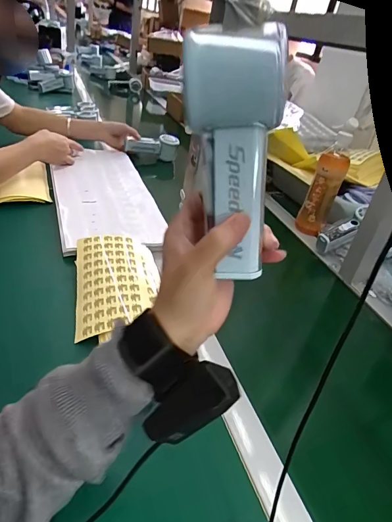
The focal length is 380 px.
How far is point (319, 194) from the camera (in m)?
0.767
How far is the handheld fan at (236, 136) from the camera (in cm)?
24.1
